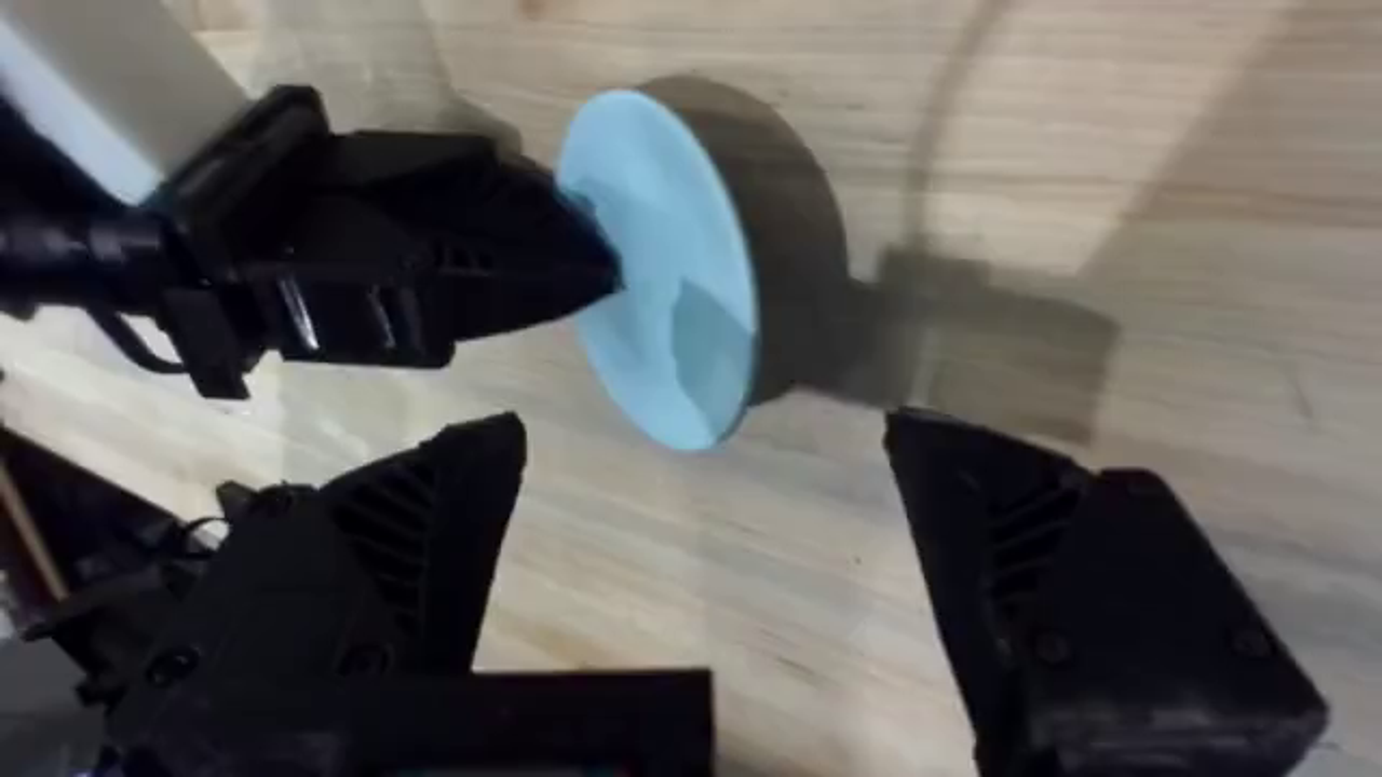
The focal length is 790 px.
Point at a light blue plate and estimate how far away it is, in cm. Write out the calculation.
Position in the image: (670, 333)
Endpoints: (637, 92), (685, 447)
Size in pixels = √((685 − 637)² + (447 − 92)²) = 358 px
Real size ≈ 11.0 cm
Depth = focal length × real size / size in pixels = 790 × 11.0 / 358 = 24.3 cm
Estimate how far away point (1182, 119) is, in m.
0.182
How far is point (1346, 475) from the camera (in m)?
0.192
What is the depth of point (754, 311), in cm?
21.0
